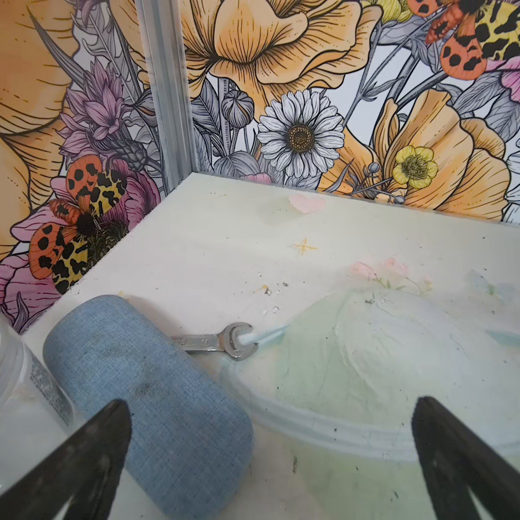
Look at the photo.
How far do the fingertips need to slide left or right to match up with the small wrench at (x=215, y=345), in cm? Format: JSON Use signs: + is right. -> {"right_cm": -4.4}
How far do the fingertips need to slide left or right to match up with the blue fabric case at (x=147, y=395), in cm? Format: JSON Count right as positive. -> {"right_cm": -7.1}
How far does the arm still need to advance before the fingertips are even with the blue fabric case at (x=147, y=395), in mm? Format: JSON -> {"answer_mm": 55}
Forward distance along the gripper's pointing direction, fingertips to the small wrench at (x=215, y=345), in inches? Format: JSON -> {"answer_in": 4.6}
